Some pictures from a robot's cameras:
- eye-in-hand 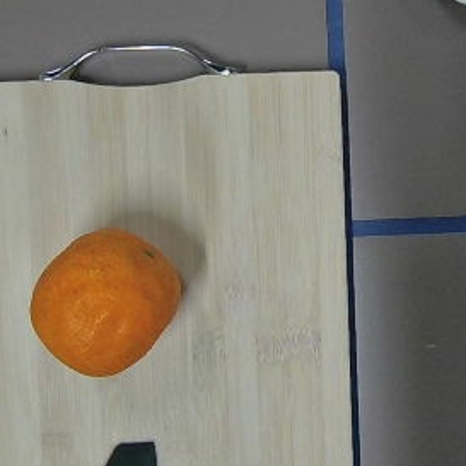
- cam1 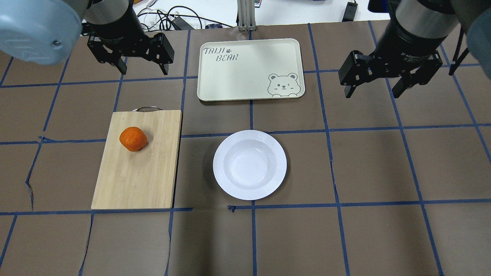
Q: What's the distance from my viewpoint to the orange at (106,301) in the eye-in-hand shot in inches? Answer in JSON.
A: {"answer_in": 16.5}
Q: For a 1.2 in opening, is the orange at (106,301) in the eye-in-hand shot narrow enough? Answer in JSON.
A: {"answer": false}
